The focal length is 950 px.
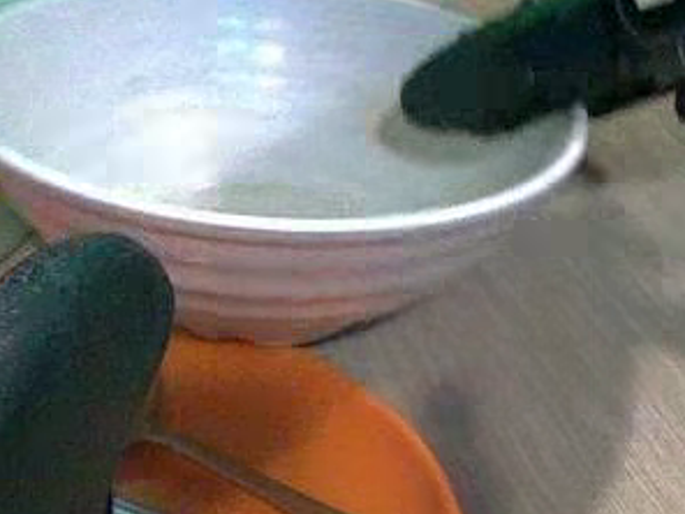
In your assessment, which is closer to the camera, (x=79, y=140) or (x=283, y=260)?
(x=283, y=260)

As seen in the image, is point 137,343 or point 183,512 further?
point 183,512

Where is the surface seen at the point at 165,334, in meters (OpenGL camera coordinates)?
(-0.018, -0.008, -0.099)

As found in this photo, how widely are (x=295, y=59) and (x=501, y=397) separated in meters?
0.130

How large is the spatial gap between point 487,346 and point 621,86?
8.3 cm

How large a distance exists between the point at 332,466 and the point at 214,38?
0.147 meters

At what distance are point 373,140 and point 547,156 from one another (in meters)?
0.079

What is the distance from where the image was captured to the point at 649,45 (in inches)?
8.86

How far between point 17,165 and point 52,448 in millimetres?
138

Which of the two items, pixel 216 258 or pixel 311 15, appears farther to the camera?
pixel 311 15

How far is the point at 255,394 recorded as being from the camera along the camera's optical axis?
0.256 meters

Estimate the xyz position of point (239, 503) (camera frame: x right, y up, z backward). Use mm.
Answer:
(-25, -60, -235)

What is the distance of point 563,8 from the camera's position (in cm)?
23.6

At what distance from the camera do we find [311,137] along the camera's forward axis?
313 millimetres

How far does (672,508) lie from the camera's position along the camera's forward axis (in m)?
0.233

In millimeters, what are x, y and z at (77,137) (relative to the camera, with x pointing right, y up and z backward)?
(-78, 35, -281)

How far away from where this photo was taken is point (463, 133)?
280 mm

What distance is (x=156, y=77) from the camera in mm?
303

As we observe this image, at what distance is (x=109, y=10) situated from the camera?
0.291 m

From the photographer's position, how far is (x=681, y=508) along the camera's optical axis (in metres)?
0.233

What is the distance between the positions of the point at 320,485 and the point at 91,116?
13.2cm

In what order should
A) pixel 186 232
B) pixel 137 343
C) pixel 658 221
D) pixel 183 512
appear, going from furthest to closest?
pixel 658 221 > pixel 183 512 > pixel 186 232 > pixel 137 343

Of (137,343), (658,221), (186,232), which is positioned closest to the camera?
(137,343)
